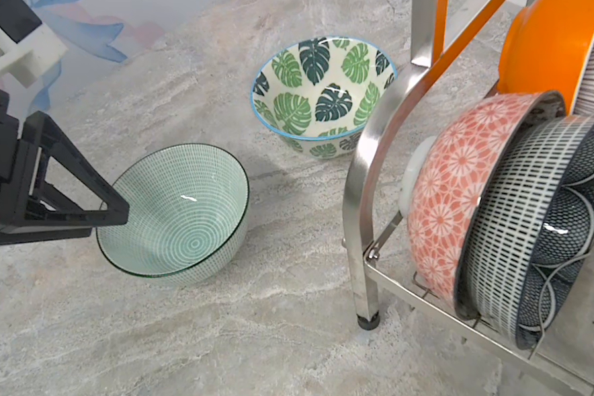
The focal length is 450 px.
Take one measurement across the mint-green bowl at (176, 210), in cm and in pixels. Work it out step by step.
Actual size: about 10.4 cm
Edges: (157, 279), (195, 143)
Apparent size = sqrt((195 - 157)^2 + (279 - 143)^2) = 141 px
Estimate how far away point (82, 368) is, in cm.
33.5
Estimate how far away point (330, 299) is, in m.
0.338
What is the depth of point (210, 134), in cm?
44.5
